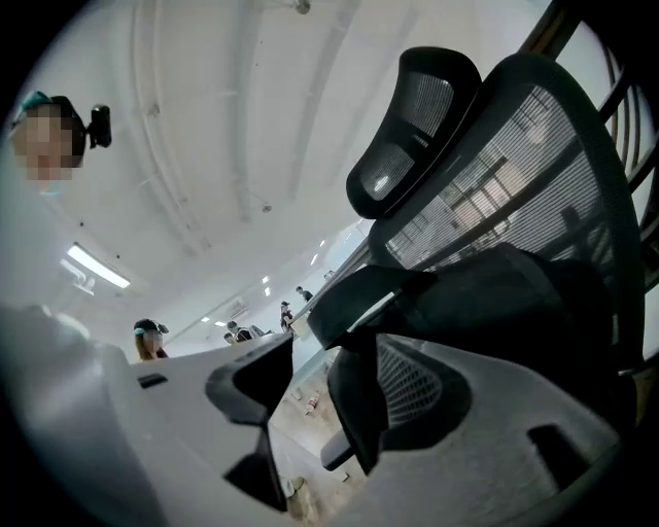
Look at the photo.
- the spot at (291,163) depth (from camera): 3007 millimetres
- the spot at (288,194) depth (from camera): 3589 millimetres
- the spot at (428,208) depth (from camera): 273 millimetres
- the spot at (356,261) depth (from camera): 768 millimetres
